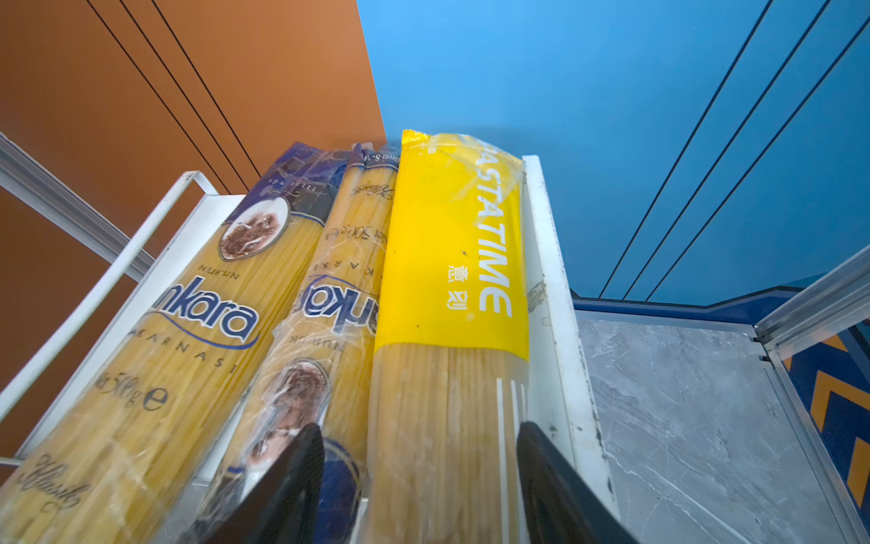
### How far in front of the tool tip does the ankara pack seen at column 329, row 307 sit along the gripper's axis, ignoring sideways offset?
0.068 metres

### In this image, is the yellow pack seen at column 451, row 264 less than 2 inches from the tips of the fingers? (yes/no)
no

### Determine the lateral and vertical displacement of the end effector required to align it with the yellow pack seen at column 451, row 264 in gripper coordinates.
right by 0.015 metres / up by 0.021 metres

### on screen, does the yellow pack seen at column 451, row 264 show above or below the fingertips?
above

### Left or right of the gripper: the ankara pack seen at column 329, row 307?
left

